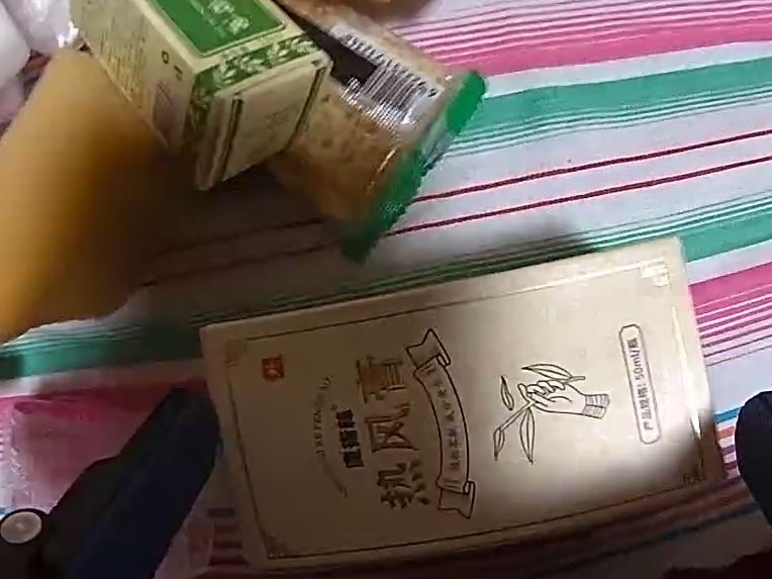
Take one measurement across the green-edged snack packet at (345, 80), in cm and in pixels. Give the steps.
Physical size ≈ 4.9 cm
Endpoints: (286, 186), (378, 23)
Size in pixels = √((378 - 286)² + (186 - 23)²) = 187 px
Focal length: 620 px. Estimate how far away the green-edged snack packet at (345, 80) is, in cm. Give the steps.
Distance = focal length · physical size / size in pixels = 620 · 4.9 / 187 = 16.2 cm
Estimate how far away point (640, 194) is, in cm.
16.8
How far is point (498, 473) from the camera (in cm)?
10.9
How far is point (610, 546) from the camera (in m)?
0.150
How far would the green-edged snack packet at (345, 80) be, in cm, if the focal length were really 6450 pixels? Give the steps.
Distance = focal length · physical size / size in pixels = 6450 · 4.9 / 187 = 169.0 cm
